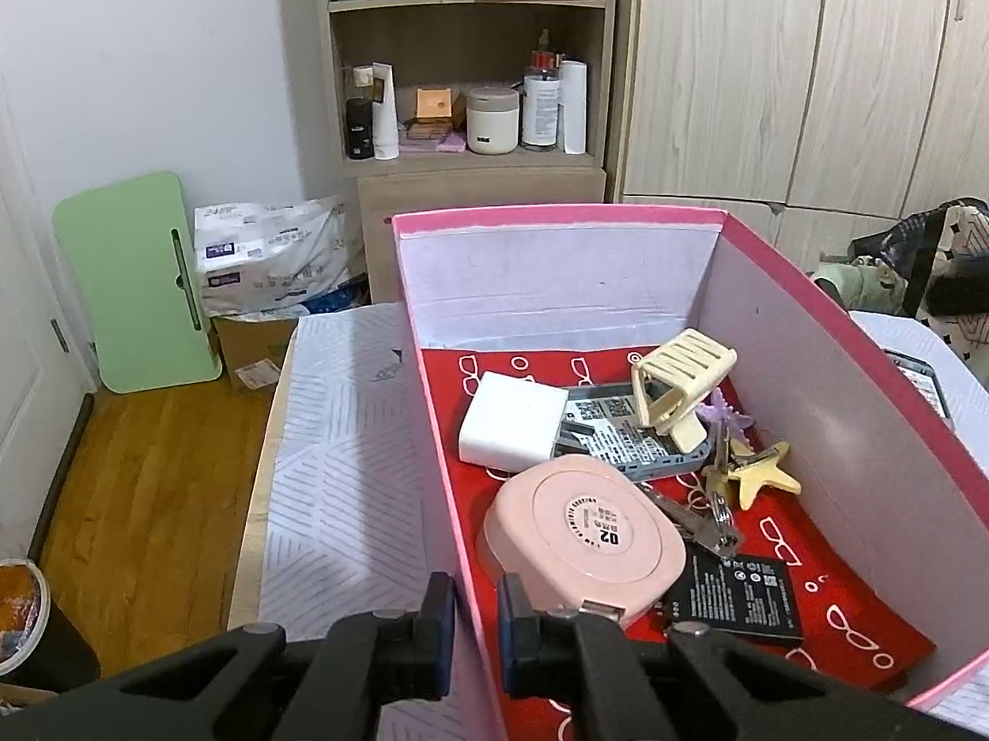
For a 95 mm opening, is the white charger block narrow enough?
Yes.
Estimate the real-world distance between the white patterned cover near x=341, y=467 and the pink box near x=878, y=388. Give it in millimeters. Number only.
274
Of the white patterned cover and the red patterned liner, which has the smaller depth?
red patterned liner
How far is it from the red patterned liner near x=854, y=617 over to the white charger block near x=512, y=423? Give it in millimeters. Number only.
190
